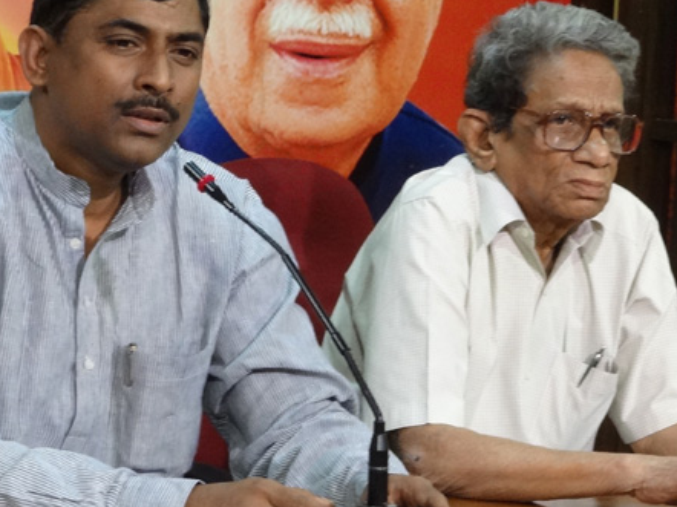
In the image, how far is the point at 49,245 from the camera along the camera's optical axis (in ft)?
6.46

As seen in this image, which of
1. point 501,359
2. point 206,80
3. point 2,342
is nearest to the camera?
point 2,342

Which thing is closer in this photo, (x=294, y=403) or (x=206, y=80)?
(x=294, y=403)

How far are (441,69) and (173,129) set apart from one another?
1328 millimetres

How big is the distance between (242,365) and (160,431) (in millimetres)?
149

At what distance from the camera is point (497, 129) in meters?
2.52

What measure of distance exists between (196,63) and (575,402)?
36.4 inches

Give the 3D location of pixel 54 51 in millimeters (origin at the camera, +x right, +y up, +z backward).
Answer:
(-396, 282, -2027)

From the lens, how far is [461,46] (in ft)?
10.7

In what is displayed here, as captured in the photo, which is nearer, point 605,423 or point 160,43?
point 160,43

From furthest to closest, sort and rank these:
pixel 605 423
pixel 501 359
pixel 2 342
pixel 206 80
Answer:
pixel 605 423, pixel 206 80, pixel 501 359, pixel 2 342

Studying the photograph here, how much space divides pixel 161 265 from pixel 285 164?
675mm

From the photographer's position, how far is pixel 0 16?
104 inches

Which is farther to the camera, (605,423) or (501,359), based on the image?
(605,423)

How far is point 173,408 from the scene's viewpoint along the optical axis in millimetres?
2069

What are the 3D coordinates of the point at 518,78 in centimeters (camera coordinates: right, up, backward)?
(30, 29, -249)

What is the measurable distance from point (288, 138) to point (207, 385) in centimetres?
99

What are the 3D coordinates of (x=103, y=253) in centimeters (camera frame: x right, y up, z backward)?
(-32, 0, -202)

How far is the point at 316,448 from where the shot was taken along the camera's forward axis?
1921mm

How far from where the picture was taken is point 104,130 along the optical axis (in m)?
1.97

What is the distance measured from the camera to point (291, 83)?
9.98 ft

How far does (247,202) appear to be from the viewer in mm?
2153

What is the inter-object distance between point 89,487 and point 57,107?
615mm
